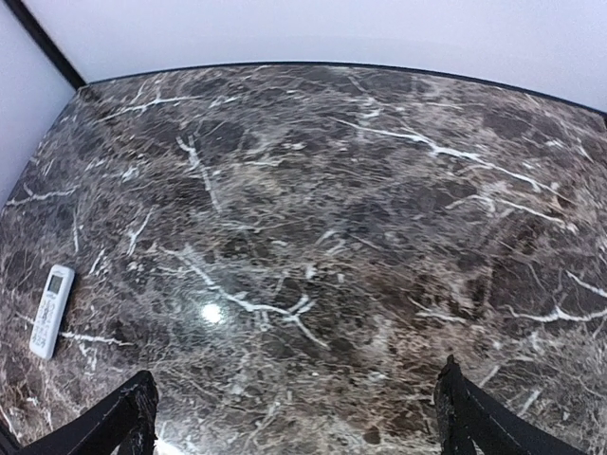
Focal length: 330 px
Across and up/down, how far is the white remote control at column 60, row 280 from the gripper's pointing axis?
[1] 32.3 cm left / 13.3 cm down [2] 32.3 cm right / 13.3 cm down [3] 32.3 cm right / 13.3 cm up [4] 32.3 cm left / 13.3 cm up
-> [1] 32.3 cm left / 13.3 cm down
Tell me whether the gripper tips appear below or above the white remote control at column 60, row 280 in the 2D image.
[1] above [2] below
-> [2] below
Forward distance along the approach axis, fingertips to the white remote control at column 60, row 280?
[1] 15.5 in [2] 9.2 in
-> [2] 9.2 in
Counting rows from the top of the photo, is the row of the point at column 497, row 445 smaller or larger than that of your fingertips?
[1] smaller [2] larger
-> [2] larger
